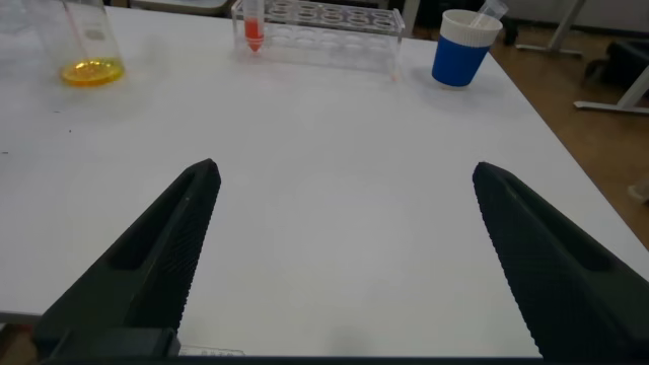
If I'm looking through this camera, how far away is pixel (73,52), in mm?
377 millimetres.

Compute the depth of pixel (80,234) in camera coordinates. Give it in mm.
257 millimetres.

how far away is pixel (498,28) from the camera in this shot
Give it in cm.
42.7 centimetres.

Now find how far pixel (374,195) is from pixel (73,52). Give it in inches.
15.0 inches.

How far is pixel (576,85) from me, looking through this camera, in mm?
2285 millimetres.

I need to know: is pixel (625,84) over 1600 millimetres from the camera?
Yes.

